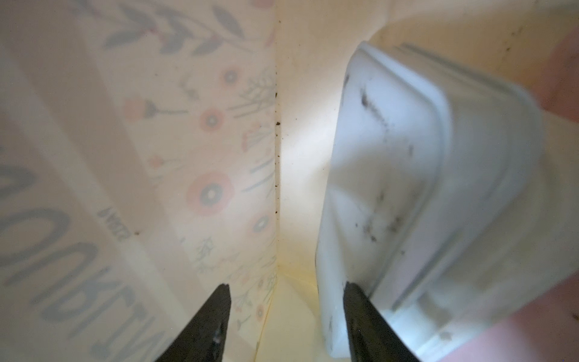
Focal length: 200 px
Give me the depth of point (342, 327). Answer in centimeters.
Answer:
12.2 centimeters
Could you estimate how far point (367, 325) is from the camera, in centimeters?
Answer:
7.1 centimeters
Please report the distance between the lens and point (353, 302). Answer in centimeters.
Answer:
8.5 centimeters
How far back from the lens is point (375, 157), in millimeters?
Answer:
97 millimeters
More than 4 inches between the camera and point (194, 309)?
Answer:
yes
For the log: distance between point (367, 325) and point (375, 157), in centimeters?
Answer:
6.4 centimeters
